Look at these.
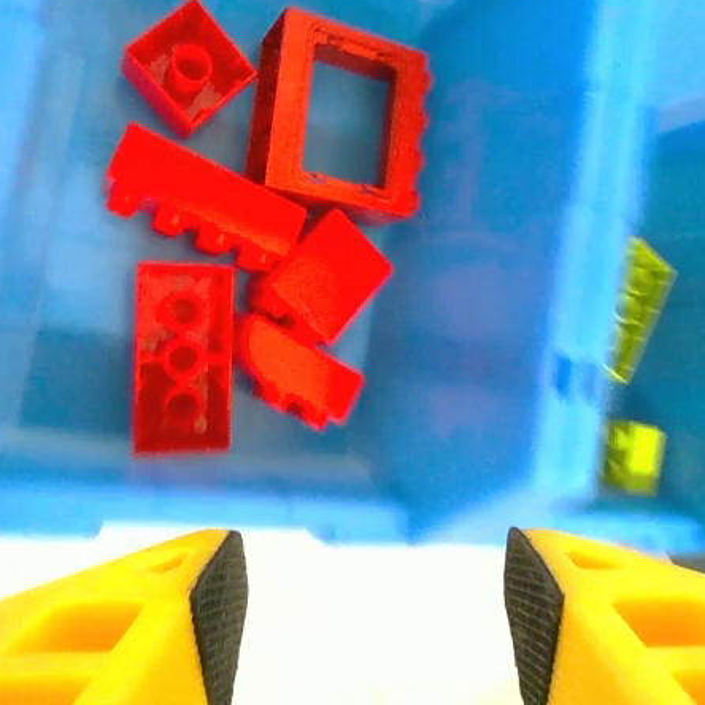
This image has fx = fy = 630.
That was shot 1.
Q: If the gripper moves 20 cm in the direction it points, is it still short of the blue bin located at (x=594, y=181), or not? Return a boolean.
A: false
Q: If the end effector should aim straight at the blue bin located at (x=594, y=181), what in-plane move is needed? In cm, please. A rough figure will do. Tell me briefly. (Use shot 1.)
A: Adjust 6 cm to the right and 3 cm up.
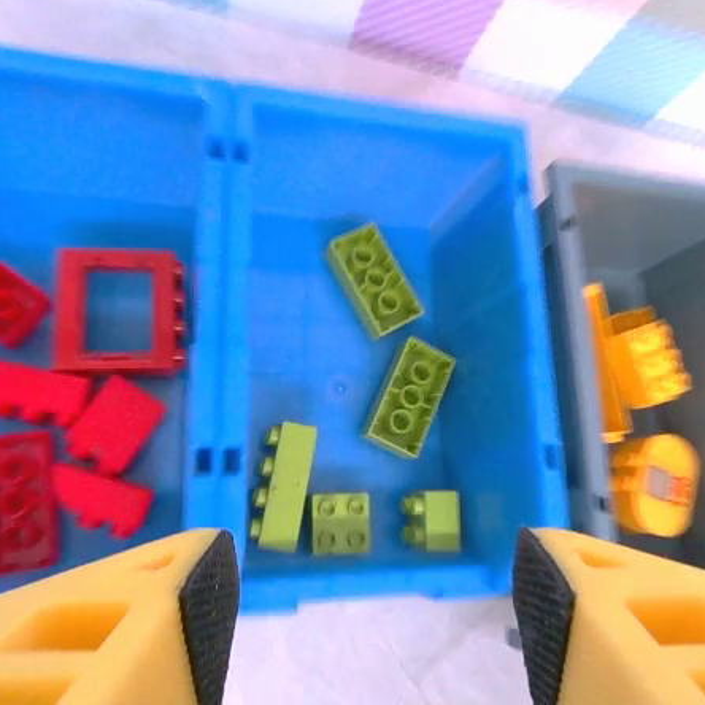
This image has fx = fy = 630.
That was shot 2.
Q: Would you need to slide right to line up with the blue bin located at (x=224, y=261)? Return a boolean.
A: false
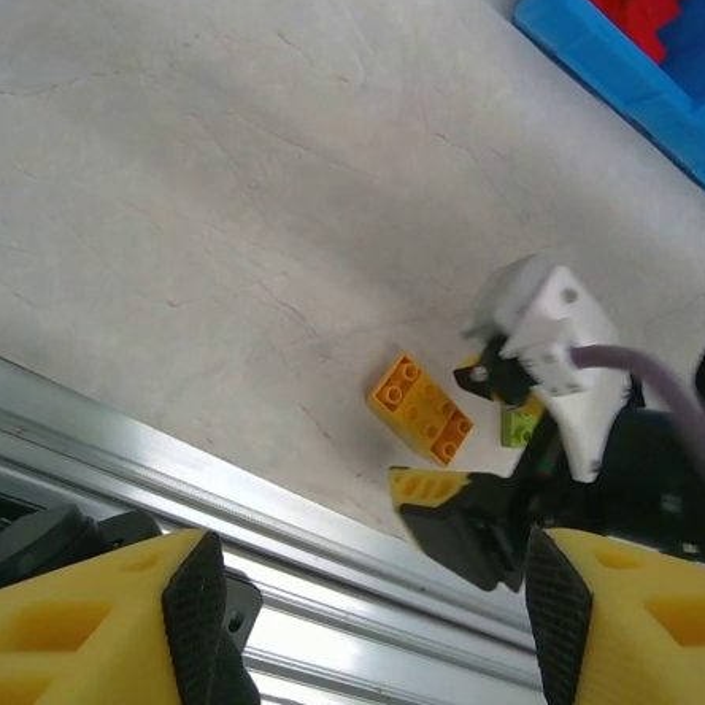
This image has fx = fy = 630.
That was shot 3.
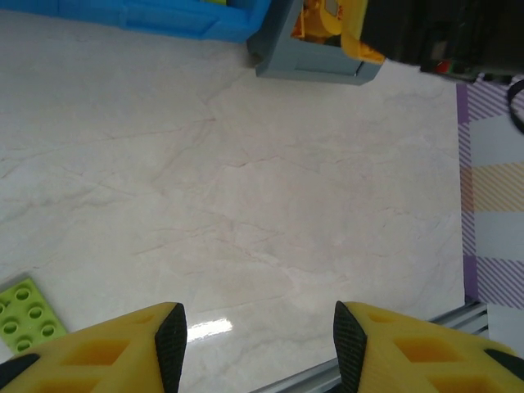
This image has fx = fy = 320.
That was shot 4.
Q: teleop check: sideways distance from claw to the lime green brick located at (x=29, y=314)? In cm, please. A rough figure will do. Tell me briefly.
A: For the lime green brick located at (x=29, y=314): 16 cm to the left.
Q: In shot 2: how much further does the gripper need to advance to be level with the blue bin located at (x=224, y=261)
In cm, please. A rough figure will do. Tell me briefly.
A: Estimated 18 cm.
